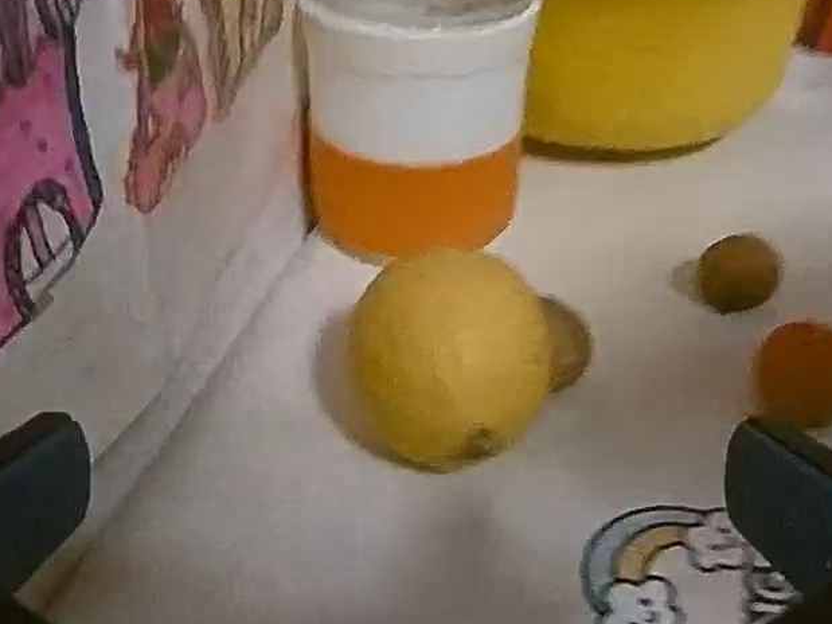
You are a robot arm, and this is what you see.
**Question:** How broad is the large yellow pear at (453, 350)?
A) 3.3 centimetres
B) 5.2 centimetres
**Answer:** B) 5.2 centimetres

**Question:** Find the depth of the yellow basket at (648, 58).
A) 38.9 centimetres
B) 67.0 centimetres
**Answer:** A) 38.9 centimetres

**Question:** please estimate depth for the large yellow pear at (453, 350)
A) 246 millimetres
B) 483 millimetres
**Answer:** A) 246 millimetres

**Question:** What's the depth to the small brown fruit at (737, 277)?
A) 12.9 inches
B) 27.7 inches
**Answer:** A) 12.9 inches

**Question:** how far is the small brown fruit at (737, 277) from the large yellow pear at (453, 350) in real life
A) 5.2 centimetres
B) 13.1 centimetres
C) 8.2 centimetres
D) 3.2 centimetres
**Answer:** B) 13.1 centimetres

